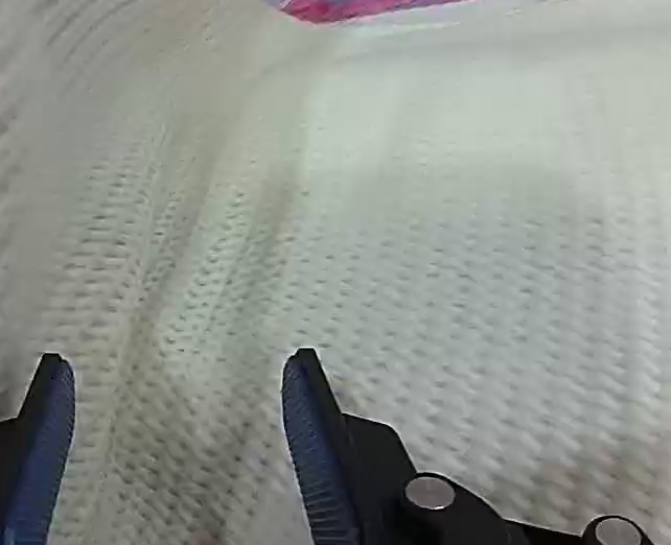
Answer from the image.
- What's the z-distance of the surface at 326,465 from the camera?
- Approximately 9 centimeters.
- How far away does the surface at 546,473 sit from the point where this was shot?
- Approximately 12 centimeters.
- Looking from the camera, how much further away is the surface at 545,466 than the surface at 8,497?
- Approximately 5 centimeters.
- Along the viewing direction, how far away is the surface at 362,435?
- Approximately 10 centimeters.
